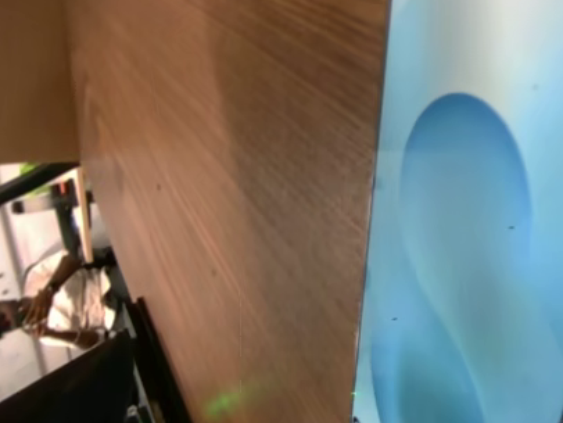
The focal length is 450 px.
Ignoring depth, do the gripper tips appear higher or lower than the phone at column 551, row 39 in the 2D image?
lower

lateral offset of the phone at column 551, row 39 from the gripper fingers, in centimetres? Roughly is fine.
right 4

